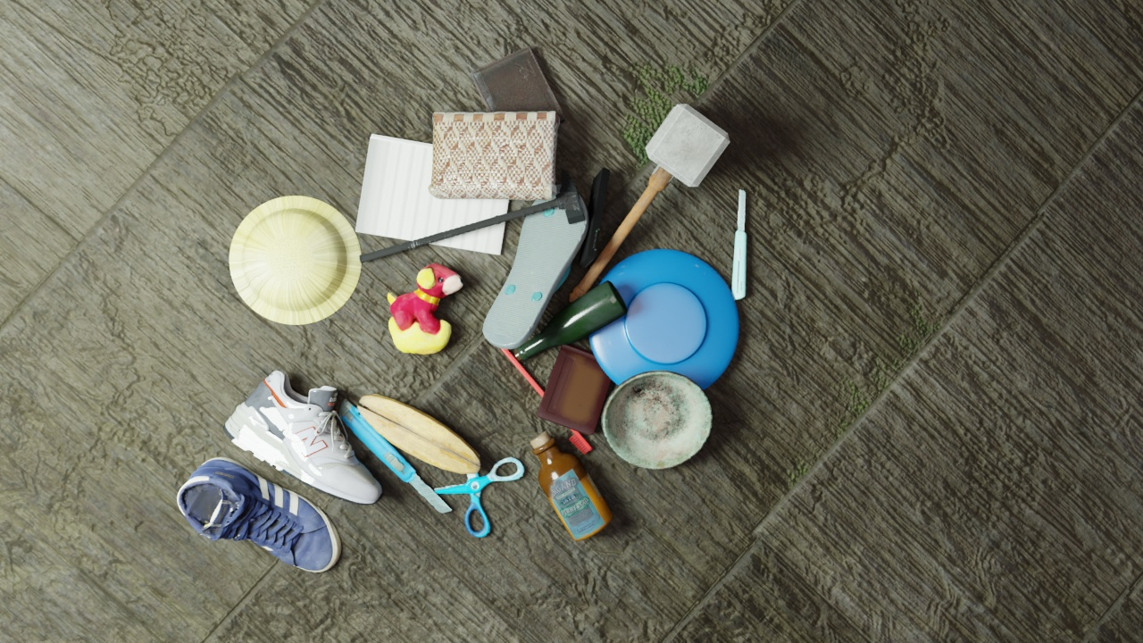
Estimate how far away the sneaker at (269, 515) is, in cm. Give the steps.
Edges: (185, 482), (338, 560)
Real span across the view ≈ 23.3 cm
Span in pixels = sqrt((338 - 185)^2 + (560 - 482)^2) = 172 px
Focal length ≈ 820 px
Distance = focal length * real span / span in pixels = 820 * 23.3 / 172 = 111.1 cm
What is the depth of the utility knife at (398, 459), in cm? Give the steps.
Edges: (340, 405), (444, 513)
Real span across the view ≈ 21.6 cm
Span in pixels = sqrt((444 - 340)^2 + (513 - 405)^2) = 150 px
Distance = focal length * real span / span in pixels = 820 * 21.6 / 150 = 118.1 cm
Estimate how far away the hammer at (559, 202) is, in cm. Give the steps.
Edges: (364, 261), (573, 186)
Real span across the view ≈ 31.6 cm
Span in pixels = sqrt((573 - 364)^2 + (261 - 186)^2) = 222 px
Distance = focal length * real span / span in pixels = 820 * 31.6 / 222 = 116.7 cm
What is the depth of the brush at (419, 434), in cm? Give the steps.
Edges: (358, 403), (480, 465)
Real span across the view ≈ 19.3 cm
Span in pixels = sqrt((480 - 358)^2 + (465 - 403)^2) = 137 px
Distance = focal length * real span / span in pixels = 820 * 19.3 / 137 = 115.5 cm
